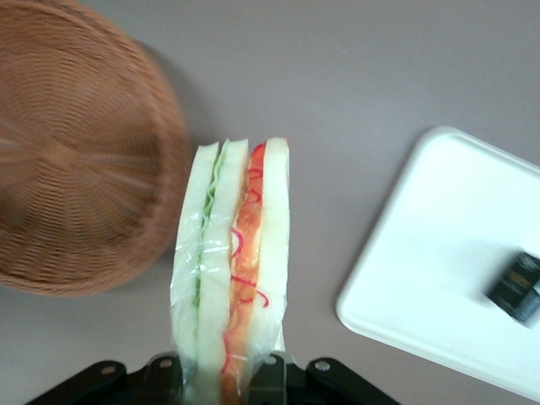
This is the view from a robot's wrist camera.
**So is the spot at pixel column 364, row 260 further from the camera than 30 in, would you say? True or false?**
false

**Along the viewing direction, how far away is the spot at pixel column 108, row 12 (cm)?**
33.8 cm, roughly.

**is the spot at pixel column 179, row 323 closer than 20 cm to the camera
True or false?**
true

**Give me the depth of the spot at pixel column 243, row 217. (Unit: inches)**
About 4.8 in from the camera.

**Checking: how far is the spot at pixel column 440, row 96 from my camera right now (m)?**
About 0.357 m.

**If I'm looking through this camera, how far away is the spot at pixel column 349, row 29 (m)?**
0.343 m from the camera.

